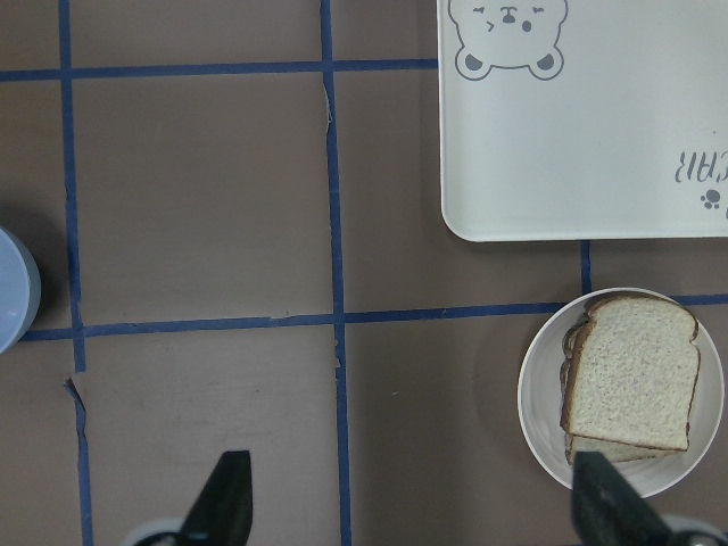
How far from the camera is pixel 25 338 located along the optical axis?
0.48 m

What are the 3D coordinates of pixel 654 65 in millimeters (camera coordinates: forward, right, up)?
(512, 280, 204)

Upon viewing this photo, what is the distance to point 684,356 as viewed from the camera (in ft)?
1.55

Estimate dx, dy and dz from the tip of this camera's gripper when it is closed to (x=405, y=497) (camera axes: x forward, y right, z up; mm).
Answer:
(346, 24, -156)

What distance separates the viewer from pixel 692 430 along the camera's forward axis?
51.0 cm

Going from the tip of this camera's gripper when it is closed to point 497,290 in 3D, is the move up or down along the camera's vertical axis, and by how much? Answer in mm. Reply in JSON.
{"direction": "up", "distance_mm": 43}

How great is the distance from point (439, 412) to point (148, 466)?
0.914 feet

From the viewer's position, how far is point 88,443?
1.605ft

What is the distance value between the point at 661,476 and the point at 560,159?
1.045 feet

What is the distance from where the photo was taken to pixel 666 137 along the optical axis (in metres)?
0.51

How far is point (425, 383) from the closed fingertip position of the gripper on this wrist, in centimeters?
35.2

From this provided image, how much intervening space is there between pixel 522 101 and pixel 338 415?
0.35 meters

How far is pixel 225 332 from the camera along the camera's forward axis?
1.623 feet

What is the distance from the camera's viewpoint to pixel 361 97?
0.50 meters

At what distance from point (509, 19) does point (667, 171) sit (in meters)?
0.21

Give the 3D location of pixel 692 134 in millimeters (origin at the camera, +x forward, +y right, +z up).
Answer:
(515, 318, 138)

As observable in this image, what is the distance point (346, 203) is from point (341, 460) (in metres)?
0.24

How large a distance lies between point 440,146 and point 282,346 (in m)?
0.24

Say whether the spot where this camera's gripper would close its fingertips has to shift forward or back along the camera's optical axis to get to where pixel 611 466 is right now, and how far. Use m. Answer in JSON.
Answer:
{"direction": "back", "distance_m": 0.026}

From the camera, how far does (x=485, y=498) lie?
511 millimetres

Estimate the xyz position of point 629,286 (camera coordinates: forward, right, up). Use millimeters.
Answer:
(518, 258, -11)

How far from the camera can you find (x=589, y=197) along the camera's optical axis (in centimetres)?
51.1
